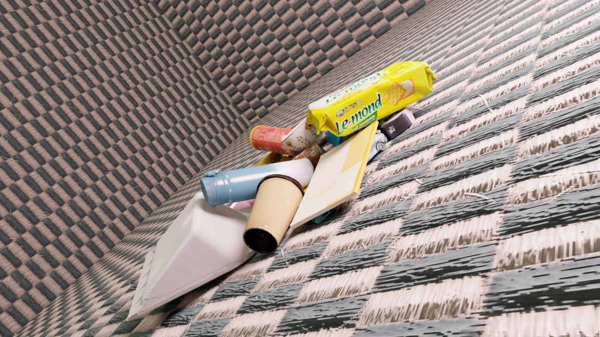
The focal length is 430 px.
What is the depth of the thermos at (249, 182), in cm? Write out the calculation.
Opposite edges: (202, 192), (313, 168)
Physical size across the line of sight ≈ 22.2 cm
Size in the image = sqrt((313 - 202)^2 + (192 - 168)^2) = 114 px
Depth = focal length * physical size / size in the image = 430 * 22.2 / 114 = 83.7 cm
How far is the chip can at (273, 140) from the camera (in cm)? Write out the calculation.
Opposite edges: (249, 141), (302, 150)
Physical size across the line of sight ≈ 14.0 cm
Size in the image = sqrt((302 - 249)^2 + (150 - 141)^2) = 54 px
Depth = focal length * physical size / size in the image = 430 * 14.0 / 54 = 111.5 cm
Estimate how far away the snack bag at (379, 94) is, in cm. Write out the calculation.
Opposite edges: (306, 123), (428, 65)
Physical size across the line of sight ≈ 26.3 cm
Size in the image = sqrt((428 - 306)^2 + (123 - 65)^2) = 135 px
Depth = focal length * physical size / size in the image = 430 * 26.3 / 135 = 83.8 cm
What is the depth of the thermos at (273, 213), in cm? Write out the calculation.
Opposite edges: (286, 176), (256, 252)
Physical size across the line of sight ≈ 14.4 cm
Size in the image = sqrt((286 - 256)^2 + (252 - 176)^2) = 82 px
Depth = focal length * physical size / size in the image = 430 * 14.4 / 82 = 75.5 cm
